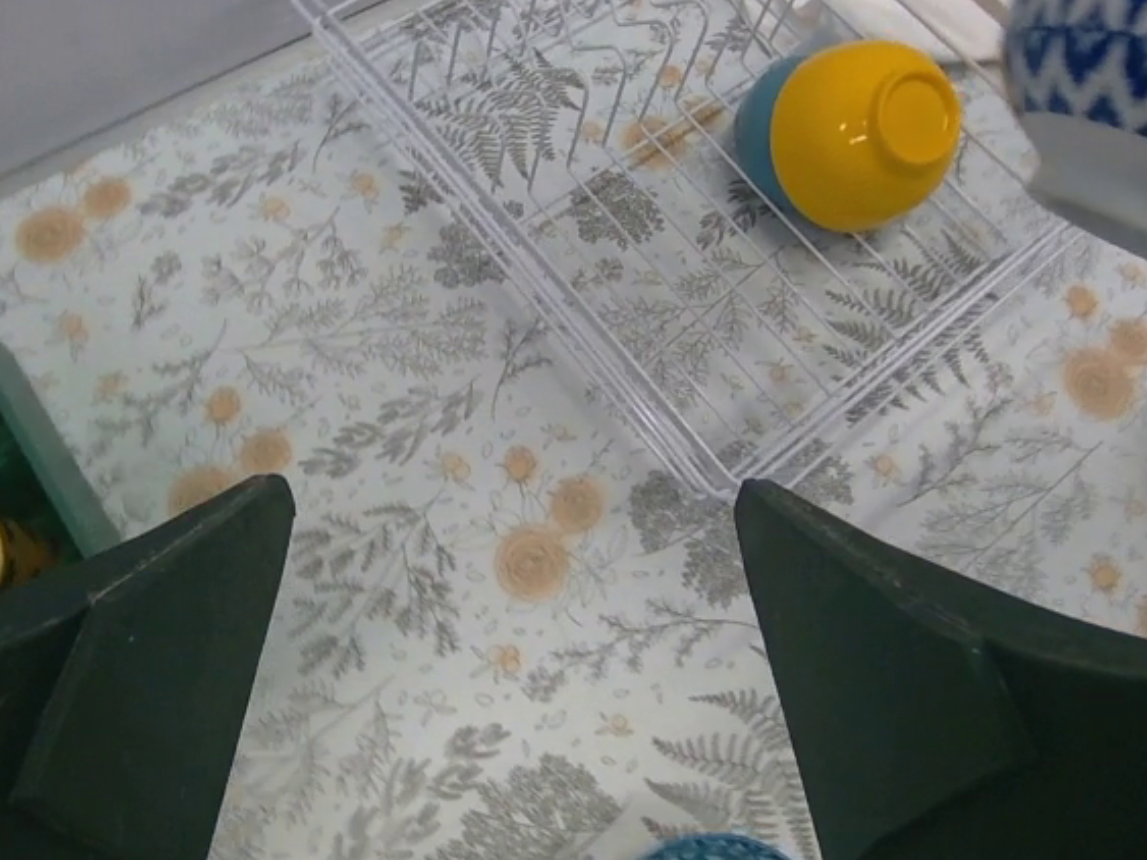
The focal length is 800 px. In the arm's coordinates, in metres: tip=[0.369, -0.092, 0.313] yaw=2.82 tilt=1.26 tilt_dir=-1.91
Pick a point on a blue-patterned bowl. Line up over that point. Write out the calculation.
Blue-patterned bowl: at (1095, 45)
Spot straight below the gripper: (485, 640)
Offset right in the picture ≈ 0.123 m
Offset up in the picture ≈ 0.095 m
Picture right, in the arm's axes = (cos(yaw), sin(yaw)) = (cos(2.82), sin(2.82)) = (-0.949, 0.316)
Picture up, in the arm's axes = (-sin(yaw), cos(yaw)) = (-0.316, -0.949)
Move = offset right * picture right + offset up * picture up = 0.123 * (-0.949, 0.316) + 0.095 * (-0.316, -0.949) = (-0.147, -0.051) m
Target = tip + move = (0.369, -0.092) + (-0.147, -0.051) = (0.222, -0.143) m
Length of the move = sqrt((-0.147)^2 + (-0.051)^2) = 0.156 m
Lined up before the move (within 0.02 m)? 0.156 >= 0.02, so no
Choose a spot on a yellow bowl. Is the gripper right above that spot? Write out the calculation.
Yellow bowl: at (868, 111)
Spot straight below the gripper: (485, 640)
Offset right in the picture ≈ 0.200 m
Offset up in the picture ≈ 0.266 m
Picture right, in the arm's axes = (cos(yaw), sin(yaw)) = (cos(2.82), sin(2.82)) = (-0.949, 0.316)
Picture up, in the arm's axes = (-sin(yaw), cos(yaw)) = (-0.316, -0.949)
Move = offset right * picture right + offset up * picture up = 0.200 * (-0.949, 0.316) + 0.266 * (-0.316, -0.949) = (-0.274, -0.189) m
Target = tip + move = (0.369, -0.092) + (-0.274, -0.189) = (0.095, -0.281) m
Length of the move = sqrt((-0.274)^2 + (-0.189)^2) = 0.333 m
Lined up (within 0.02 m)? 0.333 >= 0.02, so no
